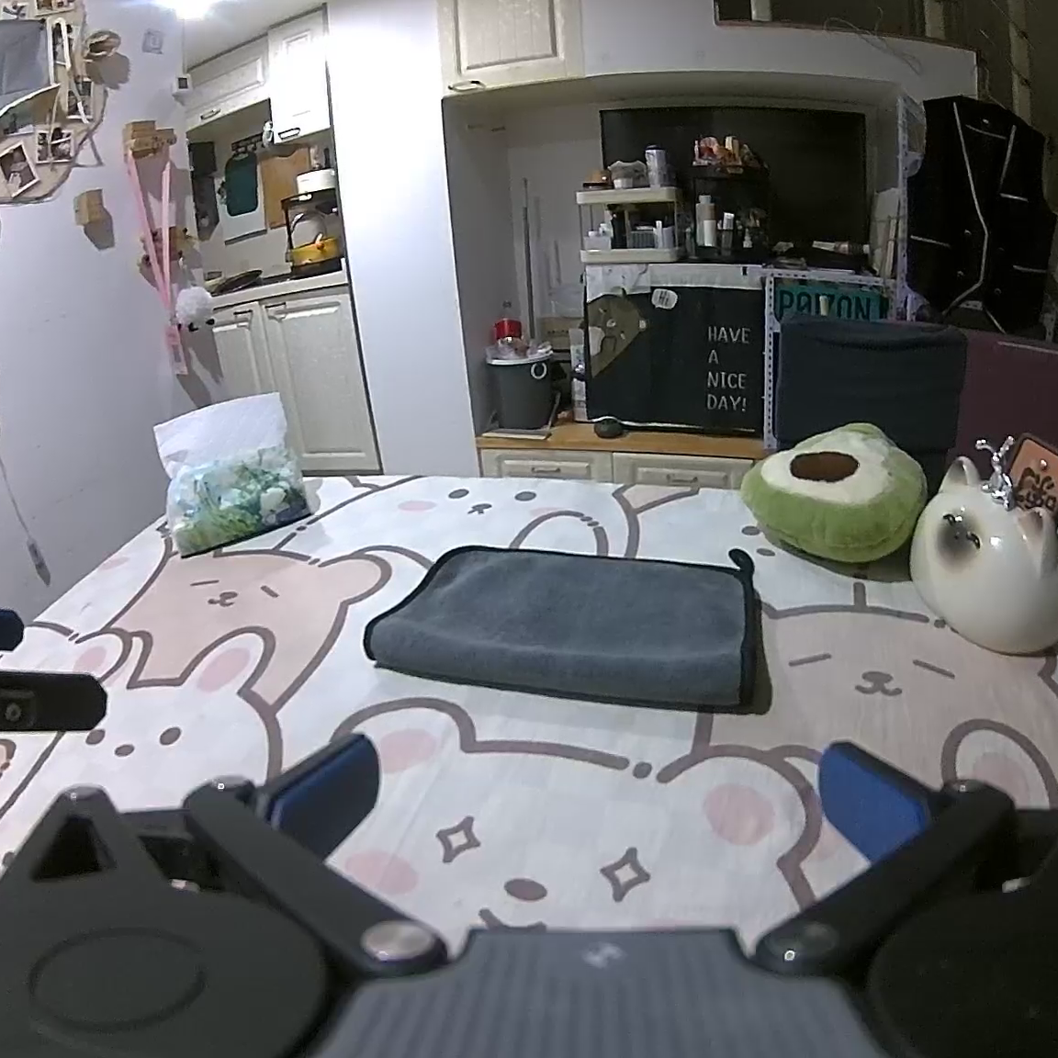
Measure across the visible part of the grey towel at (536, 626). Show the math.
Actual span ≈ 30.4 cm
Endpoints: (368, 624), (758, 630)
Span in pixels = √((758 - 368)² + (630 - 624)²) = 390 px
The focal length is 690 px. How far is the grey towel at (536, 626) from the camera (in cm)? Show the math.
Distance from the camera = focal length × actual span / span in pixels = 690 × 30.4 / 390 = 53.8 cm
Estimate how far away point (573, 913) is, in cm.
33.8
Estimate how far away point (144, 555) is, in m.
0.72
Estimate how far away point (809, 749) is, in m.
0.43
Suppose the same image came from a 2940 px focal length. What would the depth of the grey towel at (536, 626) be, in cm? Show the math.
Distance from the camera = focal length × actual span / span in pixels = 2940 × 30.4 / 390 = 229.2 cm
